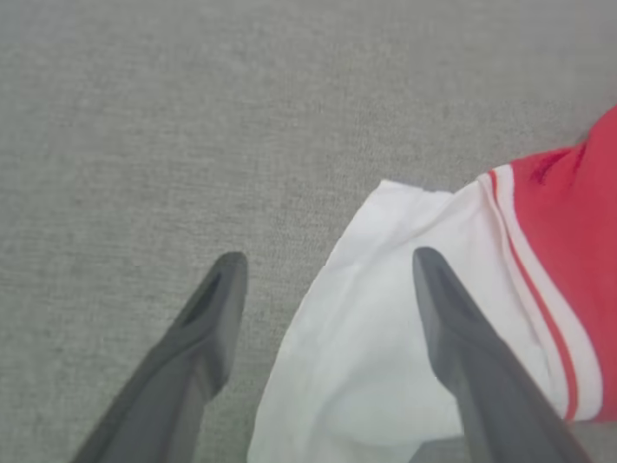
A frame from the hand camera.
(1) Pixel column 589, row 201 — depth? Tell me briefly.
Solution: About 16.8 cm from the camera.
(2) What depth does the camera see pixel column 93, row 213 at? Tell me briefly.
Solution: 18.1 cm.
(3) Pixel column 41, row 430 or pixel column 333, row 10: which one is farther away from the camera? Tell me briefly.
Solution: The more distant is pixel column 333, row 10.
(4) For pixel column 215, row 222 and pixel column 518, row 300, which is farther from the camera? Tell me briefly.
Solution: It would be pixel column 215, row 222.
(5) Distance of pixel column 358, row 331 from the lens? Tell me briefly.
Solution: Around 14.5 cm.
